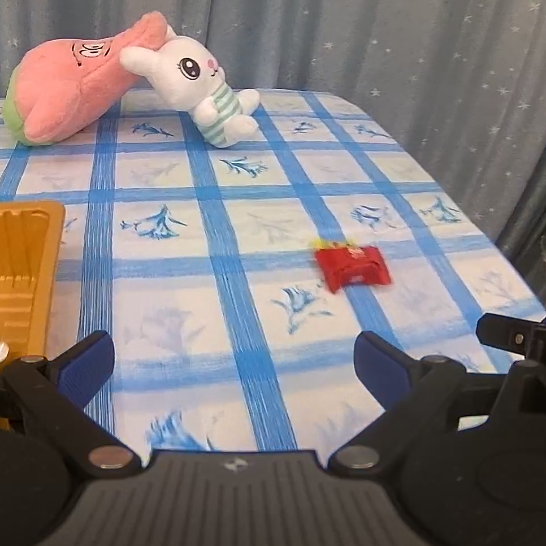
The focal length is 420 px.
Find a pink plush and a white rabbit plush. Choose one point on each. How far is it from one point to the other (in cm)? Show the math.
Pink plush: pixel (71, 86), depth ≈ 45.5 cm
White rabbit plush: pixel (201, 91), depth ≈ 48.6 cm
Difference across the image ≈ 15.4 cm
Depth difference = 48.6 - 45.5 = 3.1 cm
Distance = √(difference across the image² + depth difference²) = √(15.4² + 3.1²) = 15.7 cm
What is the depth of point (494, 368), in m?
0.316
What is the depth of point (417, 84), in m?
0.826
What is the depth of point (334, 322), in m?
0.348
